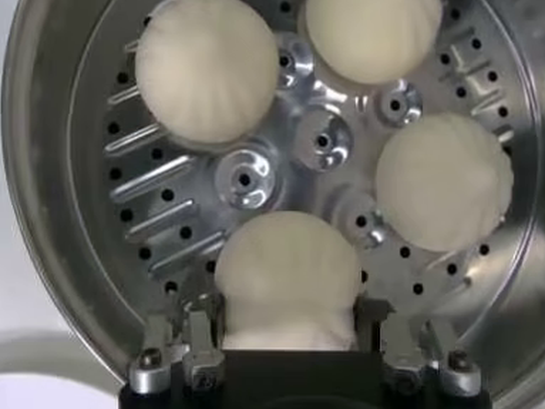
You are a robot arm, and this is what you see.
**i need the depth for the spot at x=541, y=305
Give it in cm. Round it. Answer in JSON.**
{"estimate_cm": 25}

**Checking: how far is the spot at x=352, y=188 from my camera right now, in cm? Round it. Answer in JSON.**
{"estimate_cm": 27}

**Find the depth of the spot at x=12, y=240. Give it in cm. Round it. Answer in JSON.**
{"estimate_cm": 38}

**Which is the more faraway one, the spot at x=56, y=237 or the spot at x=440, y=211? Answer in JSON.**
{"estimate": "spot at x=440, y=211"}

